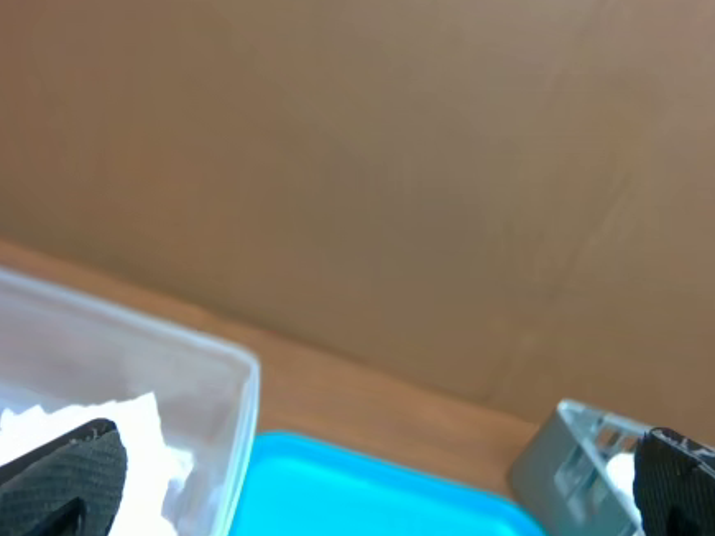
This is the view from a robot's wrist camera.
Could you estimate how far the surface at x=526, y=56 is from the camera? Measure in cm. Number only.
56.3
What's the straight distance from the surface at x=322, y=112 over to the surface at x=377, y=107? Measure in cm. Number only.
6.0
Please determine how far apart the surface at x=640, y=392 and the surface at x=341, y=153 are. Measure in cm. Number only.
53.1
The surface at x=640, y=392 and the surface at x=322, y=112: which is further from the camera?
surface at x=640, y=392
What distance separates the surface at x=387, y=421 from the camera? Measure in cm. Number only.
59.8
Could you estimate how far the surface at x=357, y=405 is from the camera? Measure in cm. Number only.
60.3
